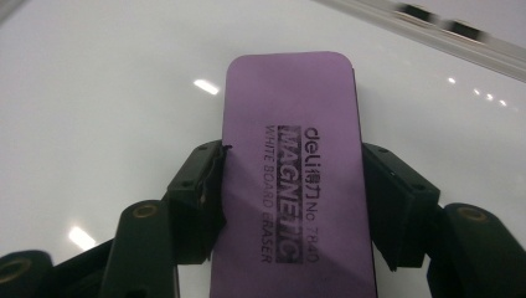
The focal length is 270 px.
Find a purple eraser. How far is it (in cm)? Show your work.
Pixel: (293, 251)
Edge pixels: (225, 175), (362, 175)
Apparent size = 362 - 225 = 137 px
Actual size ≈ 4.2 cm
Depth = focal length · actual size / apparent size = 270 · 4.2 / 137 = 8.3 cm
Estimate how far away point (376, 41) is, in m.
0.14
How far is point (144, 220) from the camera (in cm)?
6.1
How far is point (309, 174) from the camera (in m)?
0.08
